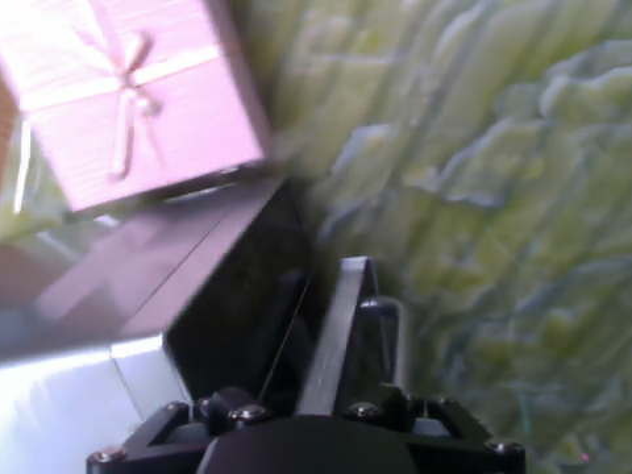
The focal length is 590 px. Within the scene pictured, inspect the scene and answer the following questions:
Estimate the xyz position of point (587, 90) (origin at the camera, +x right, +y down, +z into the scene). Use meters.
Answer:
(0.195, -0.105, 0.427)

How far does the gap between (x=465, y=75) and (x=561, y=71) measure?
0.067 metres

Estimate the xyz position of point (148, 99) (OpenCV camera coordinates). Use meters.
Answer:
(-0.113, -0.093, 0.401)

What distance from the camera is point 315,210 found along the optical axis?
49.8 centimetres

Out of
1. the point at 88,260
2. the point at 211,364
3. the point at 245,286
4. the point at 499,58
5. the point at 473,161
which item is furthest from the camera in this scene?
the point at 473,161

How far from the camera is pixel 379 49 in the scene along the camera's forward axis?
1.443ft

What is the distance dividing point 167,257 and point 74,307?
58mm

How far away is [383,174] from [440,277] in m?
0.101

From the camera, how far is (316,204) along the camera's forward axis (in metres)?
0.496

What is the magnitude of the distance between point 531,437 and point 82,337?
1.427 feet

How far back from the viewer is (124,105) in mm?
403

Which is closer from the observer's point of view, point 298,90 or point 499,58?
point 499,58

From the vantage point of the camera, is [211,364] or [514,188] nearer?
[211,364]

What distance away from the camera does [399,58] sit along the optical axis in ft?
1.443

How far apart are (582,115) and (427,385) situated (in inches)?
10.49

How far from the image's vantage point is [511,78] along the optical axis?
432mm

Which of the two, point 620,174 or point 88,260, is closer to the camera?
point 88,260

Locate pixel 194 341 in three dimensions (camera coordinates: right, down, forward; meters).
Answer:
(-0.054, 0.047, 0.265)

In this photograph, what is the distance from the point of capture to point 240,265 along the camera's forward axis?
333 mm

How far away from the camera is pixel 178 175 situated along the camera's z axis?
42.1cm

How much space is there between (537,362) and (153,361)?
1.238 ft

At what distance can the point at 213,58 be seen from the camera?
0.389m

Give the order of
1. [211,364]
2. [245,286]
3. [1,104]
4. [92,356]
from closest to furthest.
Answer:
[92,356] → [211,364] → [245,286] → [1,104]
